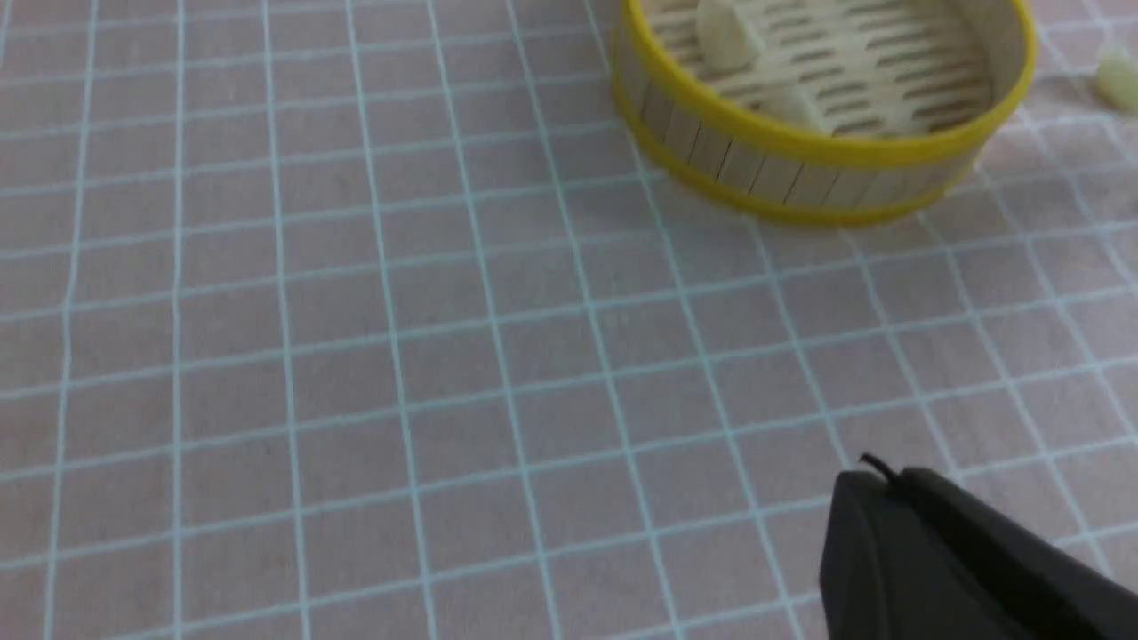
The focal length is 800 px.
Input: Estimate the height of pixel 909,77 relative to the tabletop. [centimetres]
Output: It's 3.3 centimeters up.
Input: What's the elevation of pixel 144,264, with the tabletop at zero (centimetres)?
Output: Its height is 0.0 centimeters.
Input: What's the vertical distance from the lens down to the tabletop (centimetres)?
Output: It's 34.2 centimeters up.
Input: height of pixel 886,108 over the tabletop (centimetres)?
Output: It's 3.2 centimeters up.
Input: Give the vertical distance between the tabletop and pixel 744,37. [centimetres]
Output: Its height is 4.8 centimeters.
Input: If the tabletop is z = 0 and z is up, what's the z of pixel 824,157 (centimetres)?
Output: Its height is 5.6 centimeters.
